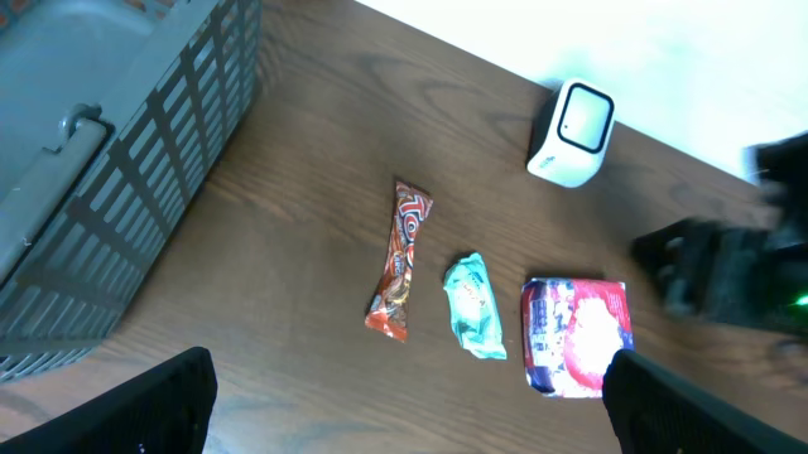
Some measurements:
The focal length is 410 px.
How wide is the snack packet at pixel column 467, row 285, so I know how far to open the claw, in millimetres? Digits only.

52

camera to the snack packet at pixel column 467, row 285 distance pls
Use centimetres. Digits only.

46.8

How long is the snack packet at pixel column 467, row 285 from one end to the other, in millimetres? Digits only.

114

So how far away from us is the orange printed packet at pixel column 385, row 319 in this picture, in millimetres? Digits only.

453

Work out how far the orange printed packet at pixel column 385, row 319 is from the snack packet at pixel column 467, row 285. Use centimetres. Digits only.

10.0

